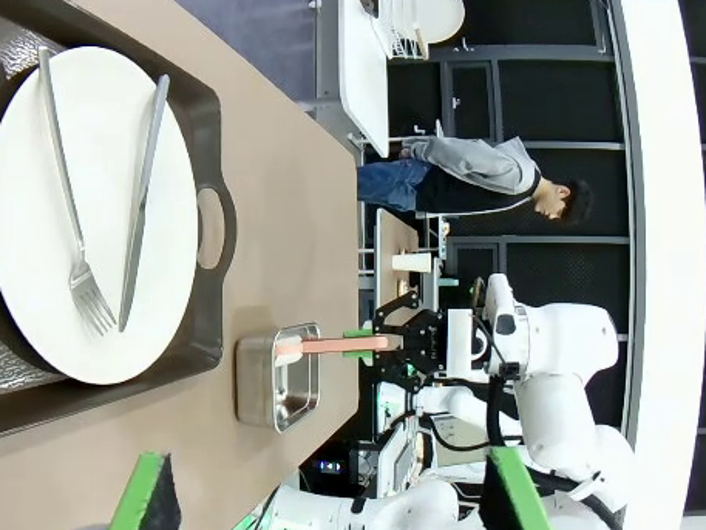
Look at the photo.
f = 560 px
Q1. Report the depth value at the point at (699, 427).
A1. About 398.6 centimetres.

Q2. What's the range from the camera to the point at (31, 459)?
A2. About 32.8 centimetres.

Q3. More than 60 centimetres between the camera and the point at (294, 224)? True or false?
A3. True.

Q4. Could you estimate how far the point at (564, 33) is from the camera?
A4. About 457.6 centimetres.

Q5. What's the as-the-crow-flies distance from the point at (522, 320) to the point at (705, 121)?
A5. About 454.9 centimetres.

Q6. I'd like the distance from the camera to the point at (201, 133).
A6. About 55.0 centimetres.

